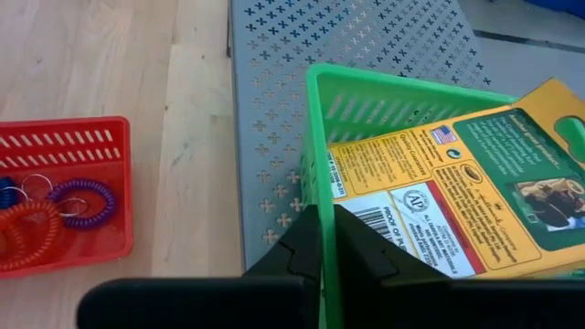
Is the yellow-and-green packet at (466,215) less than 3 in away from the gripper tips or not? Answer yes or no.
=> yes
